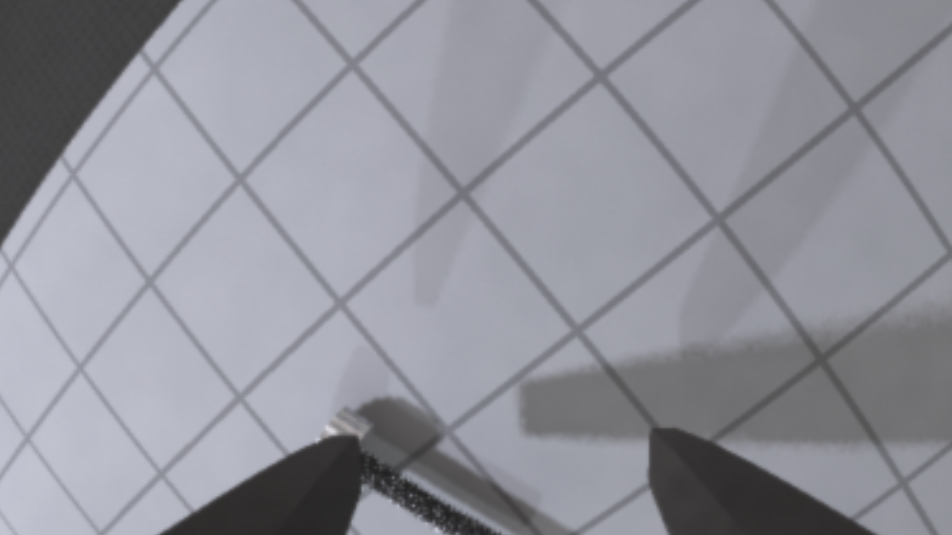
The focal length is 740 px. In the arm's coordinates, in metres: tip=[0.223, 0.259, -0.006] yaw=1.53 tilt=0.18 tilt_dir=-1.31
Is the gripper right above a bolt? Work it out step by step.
Bolt: pixel (423, 503)
Where the gripper would land: (523, 415)
Error right in the picture ≈ -0.026 m
Error up in the picture ≈ -0.022 m
Picture right, in the arm's axes = (cos(yaw), sin(yaw)) = (cos(1.53), sin(1.53)) = (0.041, 0.999)
Picture up, in the arm's axes = (-sin(yaw), cos(yaw)) = (-0.999, 0.041)
Move = error right * picture right + error up * picture up = -0.026 * (0.041, 0.999) + (-0.022) * (-0.999, 0.041) = (0.021, -0.027) m
Goal = tip + move = (0.223, 0.259) + (0.021, -0.027) = (0.244, 0.232) m
Length of the move = sqrt(0.021^2 + (-0.027)^2) = 0.034 m
Lined up (within 0.02 m)? 0.034 >= 0.02, so no
